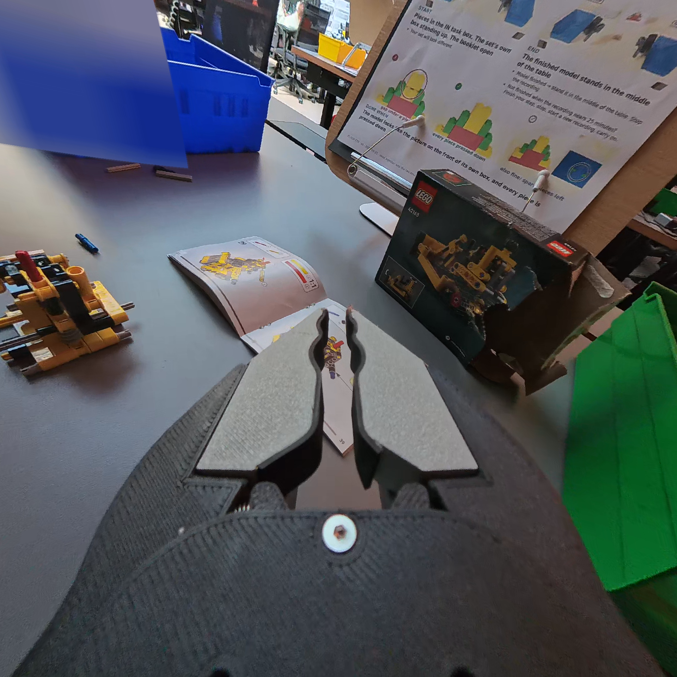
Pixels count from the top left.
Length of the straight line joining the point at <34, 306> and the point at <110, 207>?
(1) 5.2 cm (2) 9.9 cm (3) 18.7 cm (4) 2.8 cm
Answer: (3) 18.7 cm
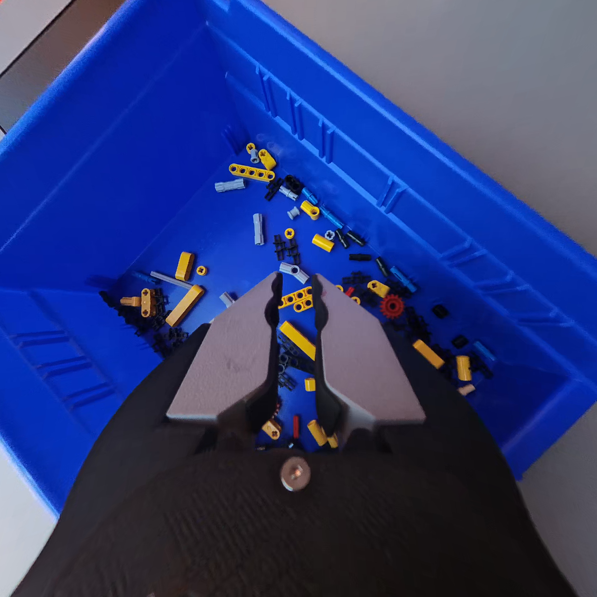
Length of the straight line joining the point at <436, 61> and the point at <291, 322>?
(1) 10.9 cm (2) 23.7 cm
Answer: (2) 23.7 cm
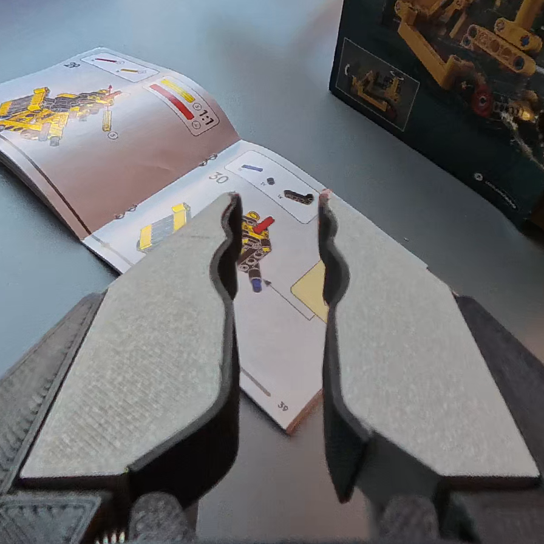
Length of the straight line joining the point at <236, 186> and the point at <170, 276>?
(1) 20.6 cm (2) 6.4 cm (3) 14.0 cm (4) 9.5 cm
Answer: (3) 14.0 cm
